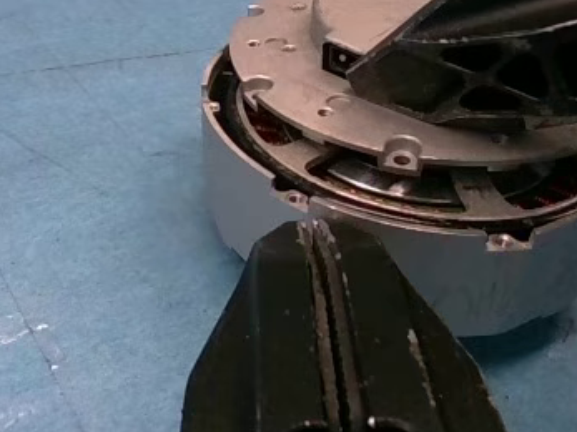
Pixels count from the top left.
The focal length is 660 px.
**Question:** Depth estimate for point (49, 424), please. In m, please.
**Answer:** Roughly 0.109 metres.

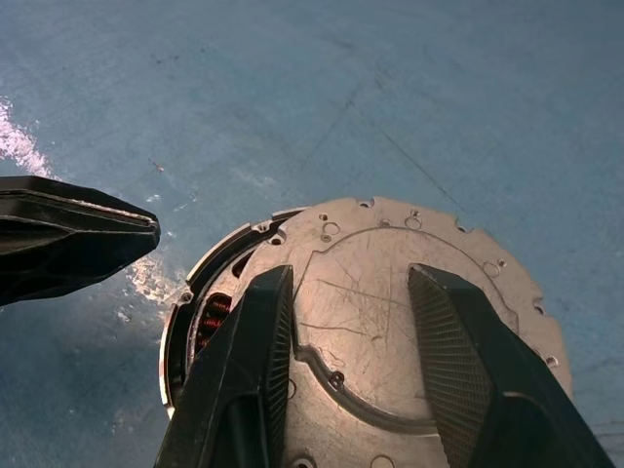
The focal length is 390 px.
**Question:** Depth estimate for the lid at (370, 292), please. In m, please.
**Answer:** Roughly 0.098 metres.

